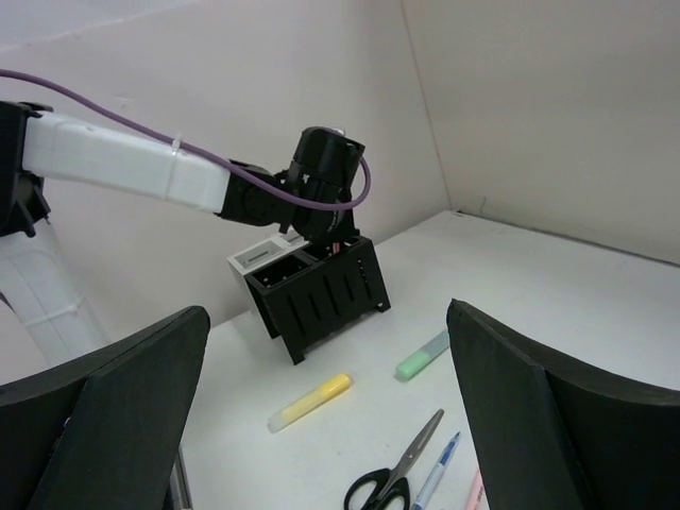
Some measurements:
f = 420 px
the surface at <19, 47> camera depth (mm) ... 632
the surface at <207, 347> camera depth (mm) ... 760
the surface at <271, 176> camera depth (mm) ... 442
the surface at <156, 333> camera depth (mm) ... 112
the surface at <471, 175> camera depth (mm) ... 934
